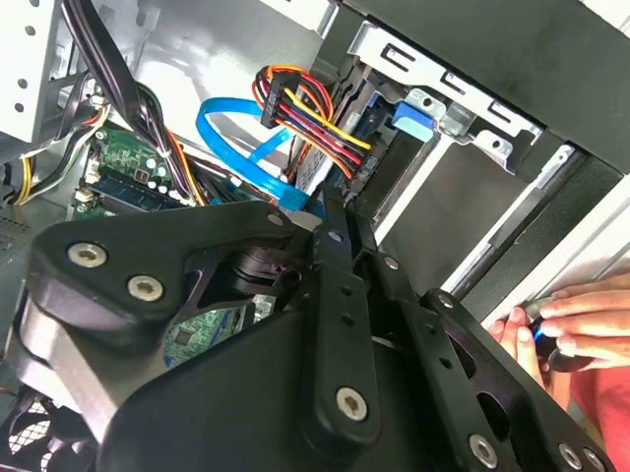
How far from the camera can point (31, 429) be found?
1.051ft

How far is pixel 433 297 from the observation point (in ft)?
0.394

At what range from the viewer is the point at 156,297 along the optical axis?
69mm

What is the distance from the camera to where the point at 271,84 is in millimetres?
165

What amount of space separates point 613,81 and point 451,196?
12.4cm

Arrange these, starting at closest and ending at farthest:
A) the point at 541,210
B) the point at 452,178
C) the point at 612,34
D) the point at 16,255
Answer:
the point at 612,34
the point at 541,210
the point at 452,178
the point at 16,255

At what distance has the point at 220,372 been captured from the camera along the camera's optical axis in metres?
0.065

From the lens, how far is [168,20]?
0.918 feet

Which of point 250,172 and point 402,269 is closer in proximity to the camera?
point 402,269

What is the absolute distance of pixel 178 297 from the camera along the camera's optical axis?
0.072 meters

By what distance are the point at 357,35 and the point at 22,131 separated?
13.8 cm

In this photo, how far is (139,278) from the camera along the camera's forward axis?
70mm

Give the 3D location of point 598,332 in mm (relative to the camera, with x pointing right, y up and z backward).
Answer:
(260, -90, -352)

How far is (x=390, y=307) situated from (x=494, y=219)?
0.327 feet

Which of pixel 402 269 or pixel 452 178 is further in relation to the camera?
pixel 452 178

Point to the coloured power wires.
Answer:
(305, 108)

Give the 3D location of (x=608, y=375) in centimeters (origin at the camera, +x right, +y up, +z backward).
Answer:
(41.4, -19.8, -54.0)

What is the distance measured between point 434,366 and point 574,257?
388 mm
